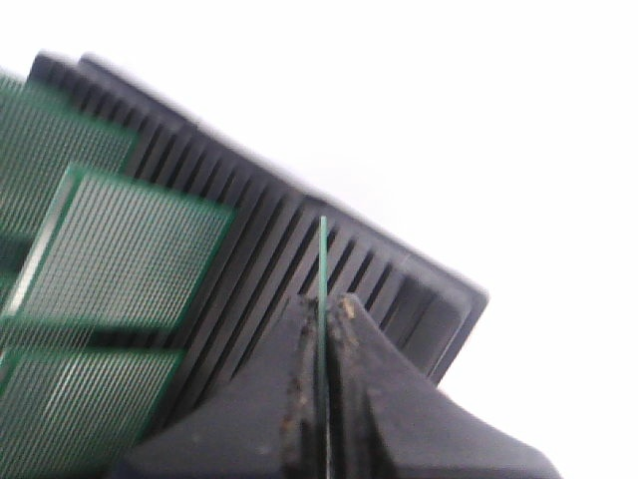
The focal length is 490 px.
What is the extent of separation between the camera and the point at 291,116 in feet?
0.856

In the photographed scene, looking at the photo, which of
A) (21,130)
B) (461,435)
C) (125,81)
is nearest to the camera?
(461,435)

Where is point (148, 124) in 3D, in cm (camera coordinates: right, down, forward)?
(-8.6, -4.7, 24.7)

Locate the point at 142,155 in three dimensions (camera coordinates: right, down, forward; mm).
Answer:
(-89, -31, 245)

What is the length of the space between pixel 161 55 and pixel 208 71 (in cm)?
3.3

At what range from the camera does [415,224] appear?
236 millimetres

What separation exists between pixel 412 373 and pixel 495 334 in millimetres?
154

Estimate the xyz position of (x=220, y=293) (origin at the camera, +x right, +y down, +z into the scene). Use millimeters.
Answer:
(-46, 36, 228)

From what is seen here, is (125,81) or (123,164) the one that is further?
(125,81)

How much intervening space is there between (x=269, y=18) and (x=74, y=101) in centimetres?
11.3

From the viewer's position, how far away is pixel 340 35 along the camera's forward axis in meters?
0.258

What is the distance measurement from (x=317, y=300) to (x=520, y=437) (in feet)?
0.478

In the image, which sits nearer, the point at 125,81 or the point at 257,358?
the point at 257,358

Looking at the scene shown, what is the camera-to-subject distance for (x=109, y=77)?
282 mm

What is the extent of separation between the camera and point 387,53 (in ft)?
0.819

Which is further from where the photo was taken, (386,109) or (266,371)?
(386,109)

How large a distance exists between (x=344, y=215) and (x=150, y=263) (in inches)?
3.61

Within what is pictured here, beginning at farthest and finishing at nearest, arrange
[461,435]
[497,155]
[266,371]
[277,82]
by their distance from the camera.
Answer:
[277,82]
[497,155]
[266,371]
[461,435]

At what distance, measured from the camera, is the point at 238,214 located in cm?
22.7

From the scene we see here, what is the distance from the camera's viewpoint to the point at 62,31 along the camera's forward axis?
1.018ft

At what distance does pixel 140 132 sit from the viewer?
0.247 metres

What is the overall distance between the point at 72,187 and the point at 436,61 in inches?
6.82

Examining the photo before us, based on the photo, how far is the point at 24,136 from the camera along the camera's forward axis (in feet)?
0.683
